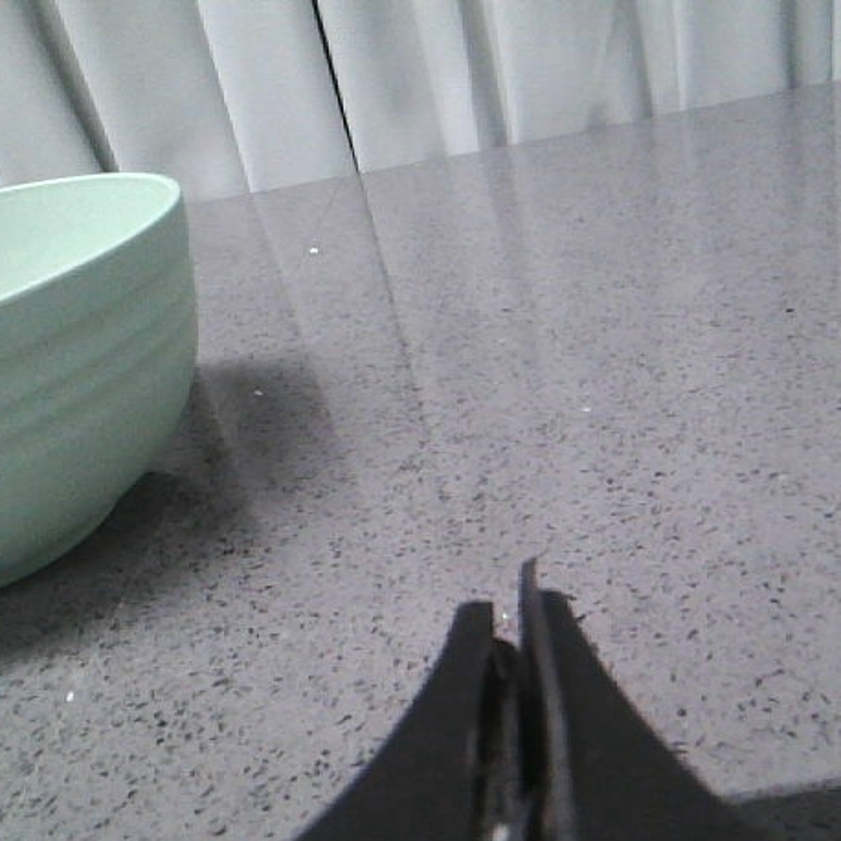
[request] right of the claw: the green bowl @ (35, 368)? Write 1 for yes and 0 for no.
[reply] 0
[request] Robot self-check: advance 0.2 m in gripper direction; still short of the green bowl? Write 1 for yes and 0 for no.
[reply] 0
